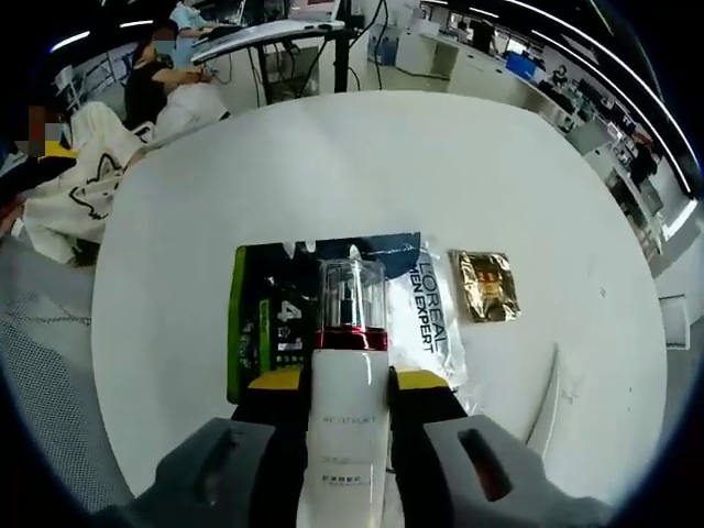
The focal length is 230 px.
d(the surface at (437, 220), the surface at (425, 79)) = 345.1 cm
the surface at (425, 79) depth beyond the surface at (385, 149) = 208.8 cm
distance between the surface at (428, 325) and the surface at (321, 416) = 9.4 cm
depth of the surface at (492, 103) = 41.2 cm
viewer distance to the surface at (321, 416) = 8.8 cm
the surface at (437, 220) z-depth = 19.8 cm
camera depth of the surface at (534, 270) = 18.0 cm
